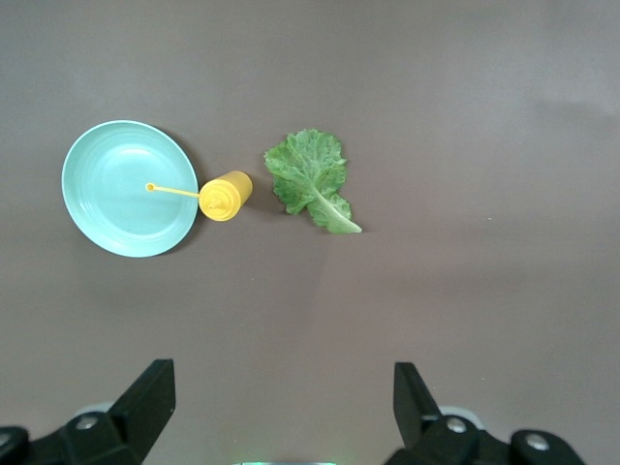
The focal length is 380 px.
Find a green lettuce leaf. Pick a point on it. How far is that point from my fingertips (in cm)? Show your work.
Where the fingertips would meet: at (287, 370), depth ≈ 16.4 cm
Green lettuce leaf: at (313, 177), depth ≈ 53.9 cm
Ahead = object depth - fingertip depth = 53.9 - 16.4 = 37.5 cm
Right of the fingertips ≈ 1.2 cm
Down from the fingertips ≈ -14.1 cm
Straight-line distance = sqrt(ahead^2 + right^2 + down^2) = sqrt(37.5^2 + 1.2^2 + (-14.1)^2) = 40.1 cm
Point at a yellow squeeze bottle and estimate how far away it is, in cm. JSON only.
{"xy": [224, 195], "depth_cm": 41.5}
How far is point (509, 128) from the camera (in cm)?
54.4
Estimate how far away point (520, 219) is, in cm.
57.5
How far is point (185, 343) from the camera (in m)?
0.624
